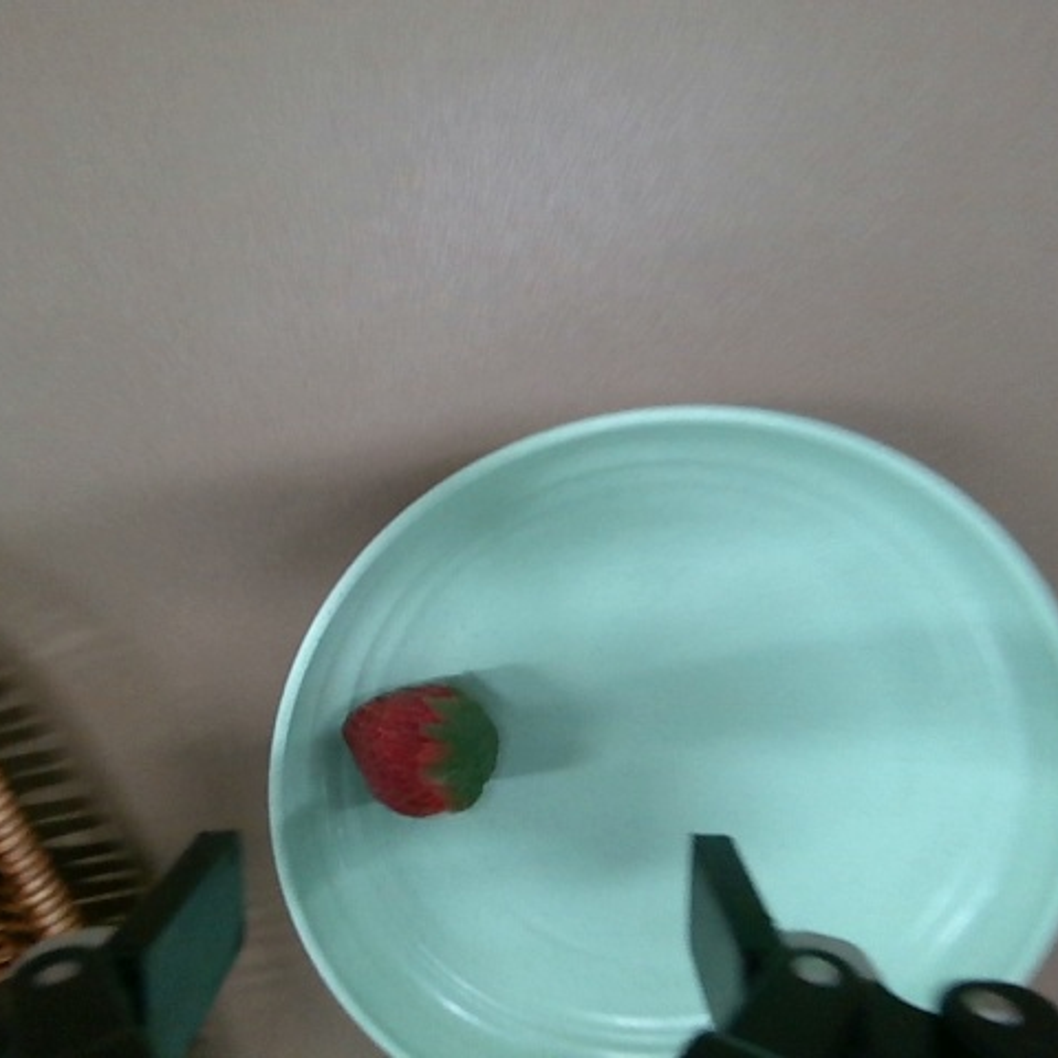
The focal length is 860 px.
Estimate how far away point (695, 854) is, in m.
0.14
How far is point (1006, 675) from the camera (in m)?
0.21
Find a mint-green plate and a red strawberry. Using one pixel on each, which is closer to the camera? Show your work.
Mint-green plate: pixel (737, 622), depth ≈ 21.7 cm
Red strawberry: pixel (422, 743), depth ≈ 19.7 cm
Comparison: 19.7 < 21.7
Closer: red strawberry
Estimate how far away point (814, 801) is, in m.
0.23
